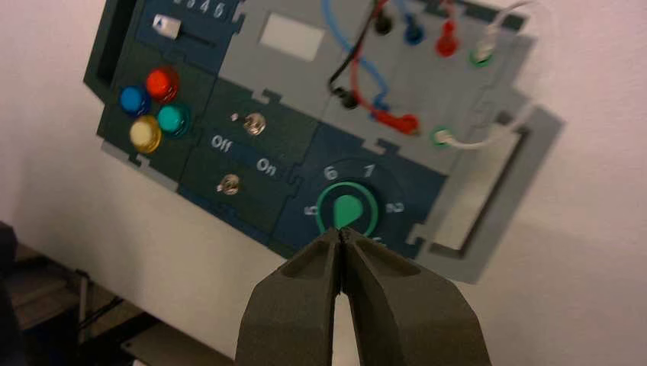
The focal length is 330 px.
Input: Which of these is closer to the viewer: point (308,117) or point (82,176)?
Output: point (308,117)
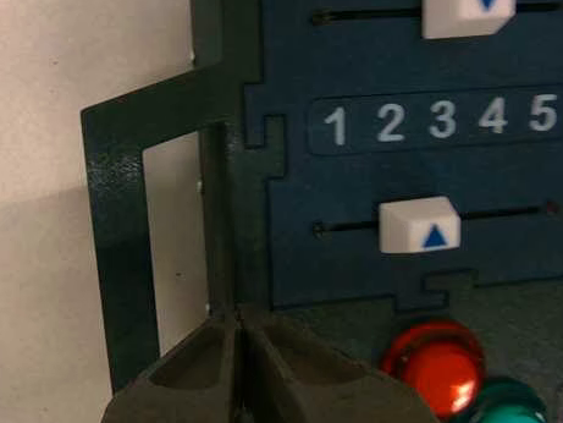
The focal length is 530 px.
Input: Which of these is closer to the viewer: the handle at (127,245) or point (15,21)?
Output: handle at (127,245)
